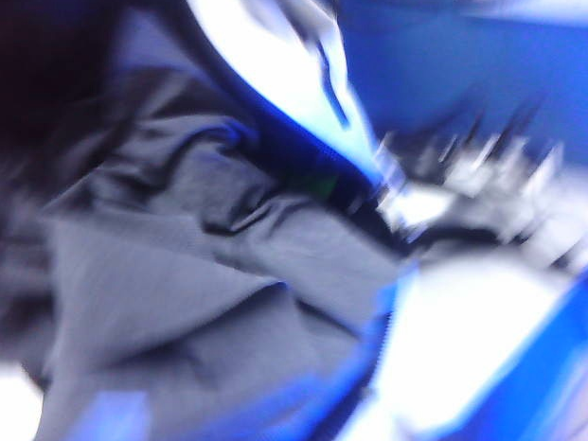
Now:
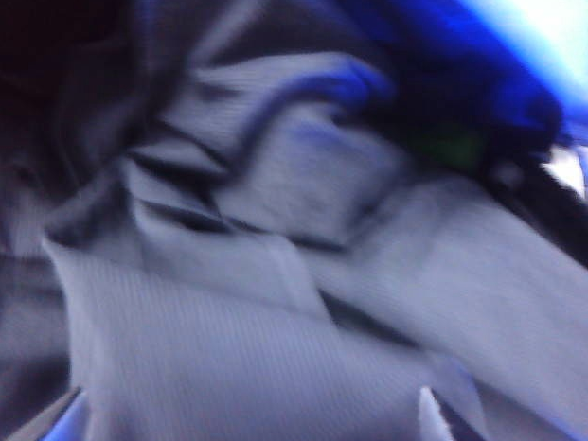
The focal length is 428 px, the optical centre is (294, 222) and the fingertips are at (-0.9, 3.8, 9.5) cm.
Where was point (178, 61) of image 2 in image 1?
[130, 116]
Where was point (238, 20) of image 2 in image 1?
[168, 94]
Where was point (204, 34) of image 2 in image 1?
[146, 101]
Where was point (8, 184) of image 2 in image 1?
[7, 189]
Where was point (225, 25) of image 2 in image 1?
[160, 96]
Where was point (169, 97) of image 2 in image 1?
[122, 138]
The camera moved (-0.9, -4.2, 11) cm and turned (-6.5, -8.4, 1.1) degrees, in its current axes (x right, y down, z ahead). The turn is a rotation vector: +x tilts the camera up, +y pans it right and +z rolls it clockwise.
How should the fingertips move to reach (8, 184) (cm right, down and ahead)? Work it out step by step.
In image 1: (7, 189)
Lens distortion: small
With the camera's turn undone = (7, 189) rotated by (6.5, 8.4, -1.1) degrees = (86, 149)
Disparity in x = 86 - 8 = 78 px
Pixels from centre = 86 - 294 = -208 px
Depth = (focal length * move right - pixels from centre * move ahead) / disparity = (428 * (-0.9) - (-208) * 11) / 78 = (-385.2 - (-2288)) / 78 = 1902.8 / 78 = 24.4 cm
Right of the camera: about -16.1 cm
Down from the camera: about -2.2 cm
Offset = (right, down, depth) - fingertips = (-16.1, -2.2, 24.4) - (-0.9, 3.8, 9.5) = (-15.2, -6.0, 14.9) cm
Would closing now pinch that exact spot? no
